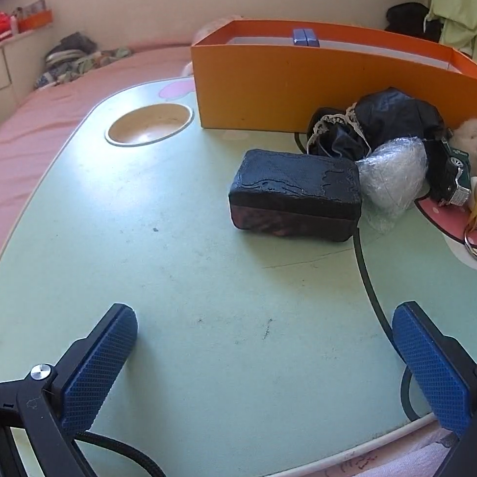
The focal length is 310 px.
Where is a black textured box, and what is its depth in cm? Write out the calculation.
Position in the image: (280, 194)
Opposite edges: (230, 187), (360, 202)
Apparent size = √((360 − 230)² + (202 − 187)²) = 131 px
Real size ≈ 5.5 cm
Distance = focal length × real size / apparent size = 310 × 5.5 / 131 = 13.0 cm
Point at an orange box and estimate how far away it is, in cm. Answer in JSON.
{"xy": [261, 81], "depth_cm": 18.4}
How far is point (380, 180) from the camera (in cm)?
13.7
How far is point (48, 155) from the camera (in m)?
0.557
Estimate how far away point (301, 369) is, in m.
0.101
